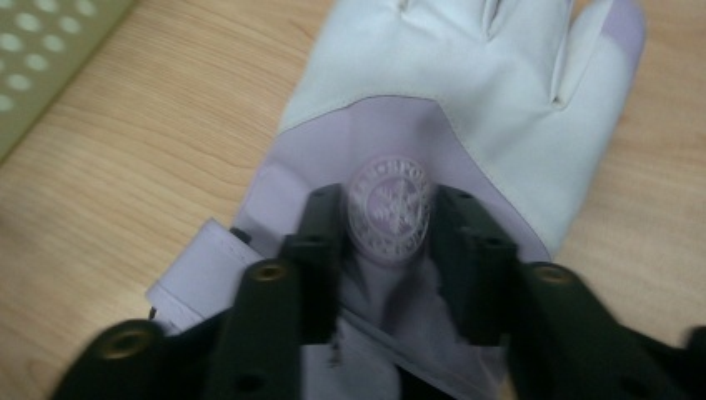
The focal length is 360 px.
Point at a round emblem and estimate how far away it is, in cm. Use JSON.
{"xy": [390, 187], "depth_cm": 9.0}
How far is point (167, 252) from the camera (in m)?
0.18
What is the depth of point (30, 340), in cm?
17.5
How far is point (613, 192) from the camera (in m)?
0.16
